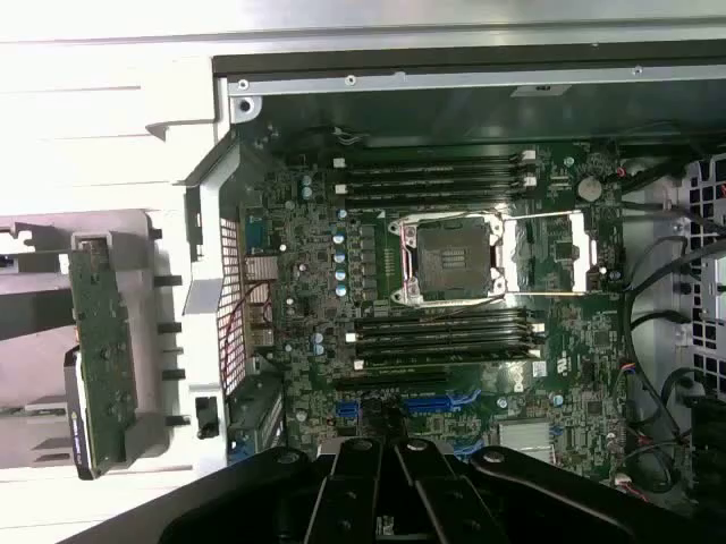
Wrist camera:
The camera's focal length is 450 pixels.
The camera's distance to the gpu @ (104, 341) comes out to 315 mm.
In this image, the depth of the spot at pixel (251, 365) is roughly 328 mm.
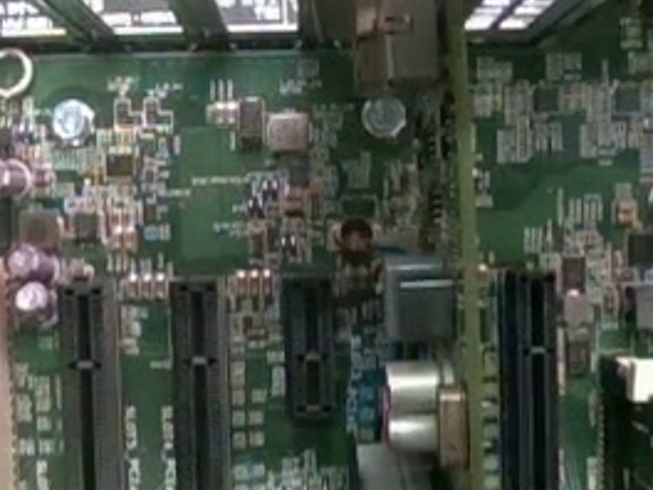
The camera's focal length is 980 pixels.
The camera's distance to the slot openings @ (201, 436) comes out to 183 mm.
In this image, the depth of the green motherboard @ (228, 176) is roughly 184 mm.
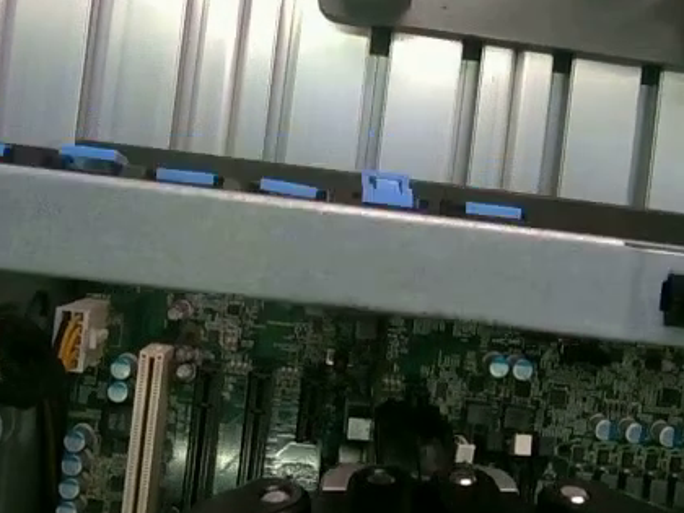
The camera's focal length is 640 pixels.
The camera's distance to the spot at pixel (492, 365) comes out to 250 mm.
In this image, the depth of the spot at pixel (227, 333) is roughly 257 mm.
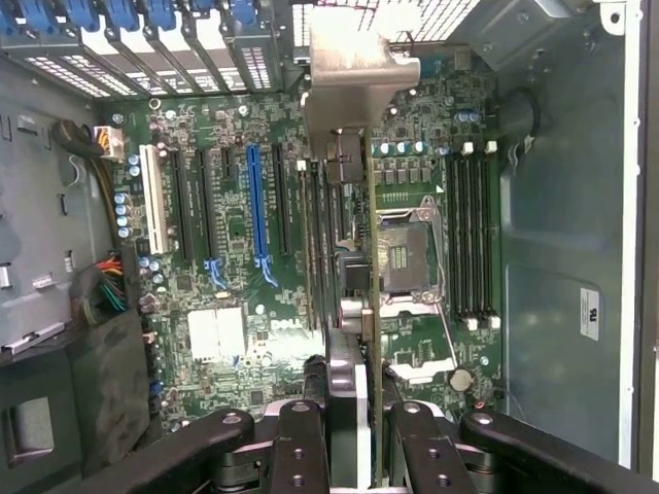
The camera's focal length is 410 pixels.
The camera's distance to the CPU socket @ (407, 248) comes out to 345 mm.
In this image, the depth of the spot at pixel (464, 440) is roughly 97 mm.
